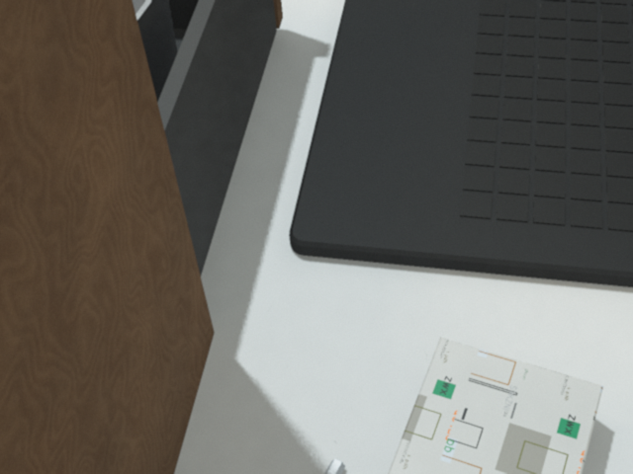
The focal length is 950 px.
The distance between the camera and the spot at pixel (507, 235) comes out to 19.4 in.
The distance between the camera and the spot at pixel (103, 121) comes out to 12.1 in.
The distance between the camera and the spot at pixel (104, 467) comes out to 13.4 in.
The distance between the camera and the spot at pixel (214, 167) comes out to 19.6 in.
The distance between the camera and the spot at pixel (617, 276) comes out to 18.7 in.
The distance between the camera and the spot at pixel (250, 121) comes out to 22.6 in.
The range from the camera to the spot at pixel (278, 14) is 23.9 in.
